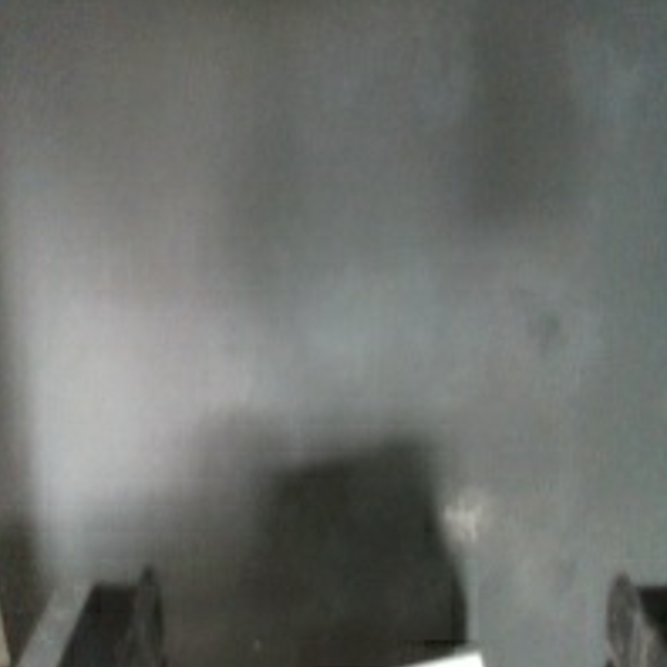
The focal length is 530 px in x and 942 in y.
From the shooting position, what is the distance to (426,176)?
10.4 cm

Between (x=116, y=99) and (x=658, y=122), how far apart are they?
0.104 m

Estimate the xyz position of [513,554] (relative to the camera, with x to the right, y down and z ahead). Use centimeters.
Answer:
(4.3, 3.0, 12.7)

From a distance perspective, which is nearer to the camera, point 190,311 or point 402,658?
point 190,311

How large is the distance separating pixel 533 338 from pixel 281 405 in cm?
5.5

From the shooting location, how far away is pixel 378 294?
4.30 inches

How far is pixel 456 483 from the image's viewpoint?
0.121 metres

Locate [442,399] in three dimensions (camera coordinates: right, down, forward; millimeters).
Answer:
(24, 8, 116)

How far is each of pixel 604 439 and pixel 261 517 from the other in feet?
0.261

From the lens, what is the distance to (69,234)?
10.2 cm

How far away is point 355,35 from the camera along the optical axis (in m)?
0.097

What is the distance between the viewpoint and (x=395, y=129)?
10.2 cm

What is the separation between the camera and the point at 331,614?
4.99 inches

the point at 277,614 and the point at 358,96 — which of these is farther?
the point at 277,614

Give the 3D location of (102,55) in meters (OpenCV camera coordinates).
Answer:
(-0.040, -0.027, 0.095)

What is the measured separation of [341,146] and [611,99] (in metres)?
0.053

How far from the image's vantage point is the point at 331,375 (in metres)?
0.112

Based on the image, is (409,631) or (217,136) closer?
(217,136)

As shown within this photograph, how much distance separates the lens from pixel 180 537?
119 millimetres

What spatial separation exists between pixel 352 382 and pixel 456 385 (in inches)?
0.91

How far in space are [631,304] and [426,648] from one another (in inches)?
2.58
